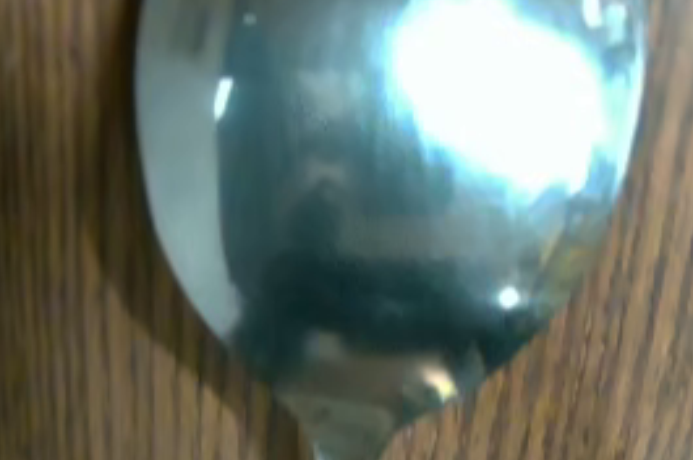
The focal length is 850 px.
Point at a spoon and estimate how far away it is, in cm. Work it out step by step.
Location: (393, 48)
Edges: (173, 266), (584, 266)
Span in pixels = 584 - 173 = 411 px
Actual span ≈ 3.9 cm
Distance = focal length * actual span / span in pixels = 850 * 3.9 / 411 = 8.1 cm
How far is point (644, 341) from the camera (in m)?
0.089
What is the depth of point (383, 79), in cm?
7.4
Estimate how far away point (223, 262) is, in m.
0.079
